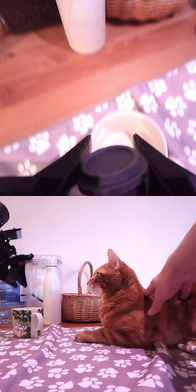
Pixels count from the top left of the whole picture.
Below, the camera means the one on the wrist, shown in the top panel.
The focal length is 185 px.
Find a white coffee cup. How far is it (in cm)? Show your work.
Pixel: (154, 133)
Edge pixels: (93, 130), (162, 133)
Apparent size = sqrt((162 - 93)**2 + (133 - 130)**2) = 69 px
True size ~ 7.7 cm
Depth = focal length * true size / apparent size = 185 * 7.7 / 69 = 20.6 cm
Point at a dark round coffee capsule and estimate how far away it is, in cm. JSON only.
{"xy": [113, 168], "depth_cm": 8.2}
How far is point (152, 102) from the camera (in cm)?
27.7
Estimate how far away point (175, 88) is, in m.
0.298
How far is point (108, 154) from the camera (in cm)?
9.4
